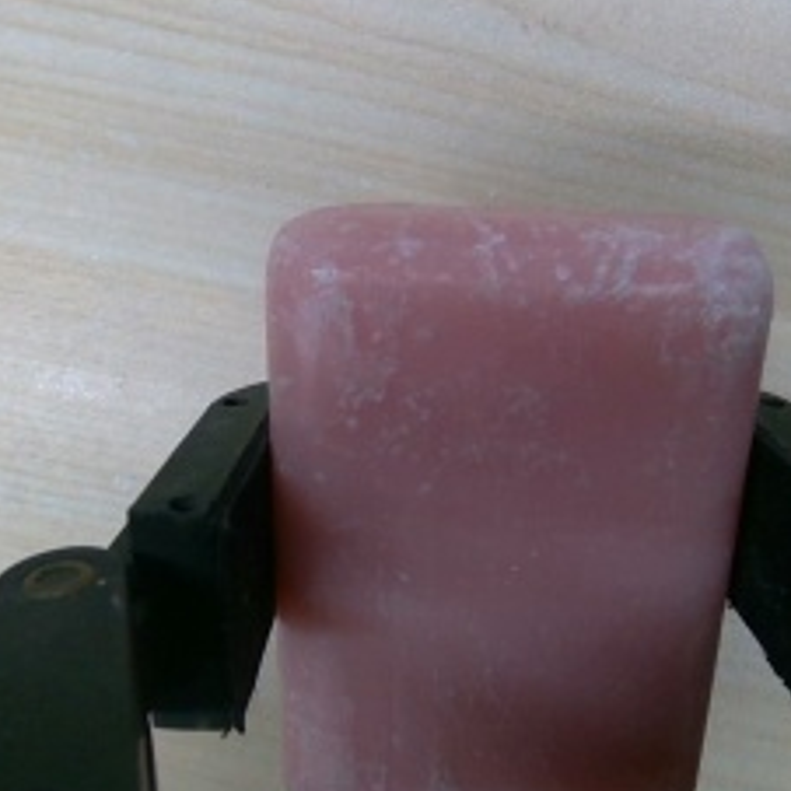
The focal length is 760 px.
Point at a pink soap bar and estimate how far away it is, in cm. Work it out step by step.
Position in the image: (516, 351)
Edge pixels: (278, 507), (736, 507)
Span in pixels = 736 - 278 = 458 px
True span ≈ 4.9 cm
Depth = focal length × true span / span in pixels = 760 × 4.9 / 458 = 8.1 cm
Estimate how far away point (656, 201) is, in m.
0.124
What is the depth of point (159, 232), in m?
0.133
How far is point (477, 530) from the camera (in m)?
0.079
